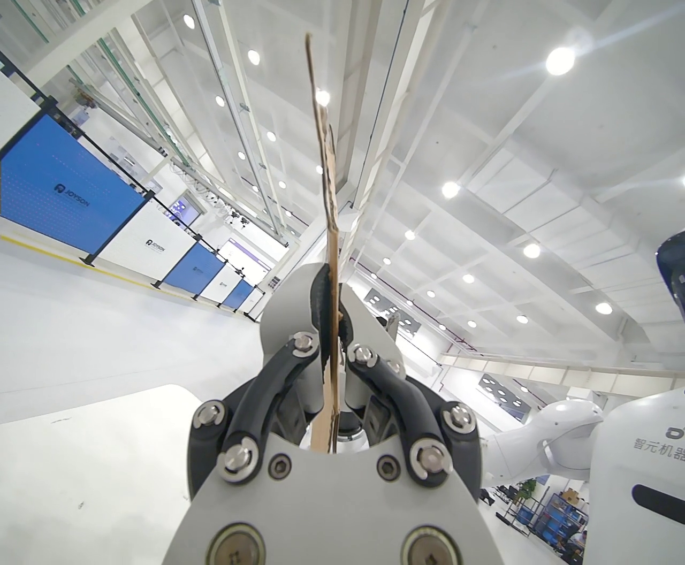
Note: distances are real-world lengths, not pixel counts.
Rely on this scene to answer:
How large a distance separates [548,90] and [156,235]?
470.3 centimetres

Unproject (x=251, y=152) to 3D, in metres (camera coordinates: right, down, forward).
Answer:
(-1.653, -2.784, 5.103)

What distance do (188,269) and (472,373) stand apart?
7226 millimetres

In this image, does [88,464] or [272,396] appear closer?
[272,396]

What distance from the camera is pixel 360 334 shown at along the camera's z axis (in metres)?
0.097

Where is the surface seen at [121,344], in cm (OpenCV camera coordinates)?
(-173.6, 44.7, 201.6)

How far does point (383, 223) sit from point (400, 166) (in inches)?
61.79

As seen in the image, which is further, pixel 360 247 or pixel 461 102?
pixel 360 247

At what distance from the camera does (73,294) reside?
2.120 meters

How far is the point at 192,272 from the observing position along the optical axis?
15.056 ft

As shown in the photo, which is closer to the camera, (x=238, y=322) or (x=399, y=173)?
(x=399, y=173)

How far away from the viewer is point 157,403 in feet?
1.837

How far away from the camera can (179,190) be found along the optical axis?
5.728 metres

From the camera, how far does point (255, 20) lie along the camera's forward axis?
10.340 feet

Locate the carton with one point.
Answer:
(332, 242)

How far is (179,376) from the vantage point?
2.239 meters

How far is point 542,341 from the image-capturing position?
16.413 ft

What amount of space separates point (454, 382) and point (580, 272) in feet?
14.825
